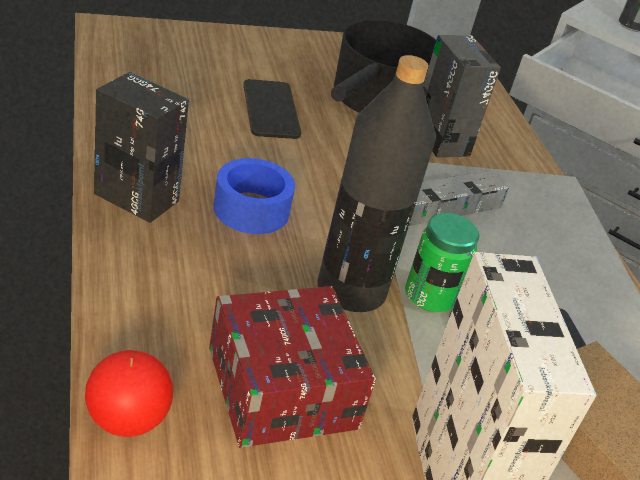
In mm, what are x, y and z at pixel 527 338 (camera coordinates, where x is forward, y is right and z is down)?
(706, 168, 80)

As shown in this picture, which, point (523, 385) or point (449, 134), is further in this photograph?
point (449, 134)

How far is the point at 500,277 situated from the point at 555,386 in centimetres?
12.4

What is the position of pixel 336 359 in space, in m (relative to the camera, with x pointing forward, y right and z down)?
(0.868, 0.016, 0.119)

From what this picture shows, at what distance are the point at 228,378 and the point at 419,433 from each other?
204 mm

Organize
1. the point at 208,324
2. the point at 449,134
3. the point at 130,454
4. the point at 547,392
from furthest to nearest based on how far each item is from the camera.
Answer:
the point at 449,134 → the point at 208,324 → the point at 130,454 → the point at 547,392

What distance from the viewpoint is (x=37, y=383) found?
64.49 inches

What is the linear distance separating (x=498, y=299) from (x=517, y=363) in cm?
7.3

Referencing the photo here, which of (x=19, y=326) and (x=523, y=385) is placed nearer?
(x=523, y=385)

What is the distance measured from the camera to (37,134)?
225.0cm

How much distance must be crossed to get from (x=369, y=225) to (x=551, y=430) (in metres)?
0.34

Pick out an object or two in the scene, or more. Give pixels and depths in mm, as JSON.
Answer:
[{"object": "box", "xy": [459, 196], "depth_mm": 1204}]

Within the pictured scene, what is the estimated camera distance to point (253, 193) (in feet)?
3.91

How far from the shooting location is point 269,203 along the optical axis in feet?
3.61

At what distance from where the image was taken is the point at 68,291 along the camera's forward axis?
6.028ft

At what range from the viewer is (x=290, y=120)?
1339mm

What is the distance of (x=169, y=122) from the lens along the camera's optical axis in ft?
3.39

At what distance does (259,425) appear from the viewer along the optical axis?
33.36 inches
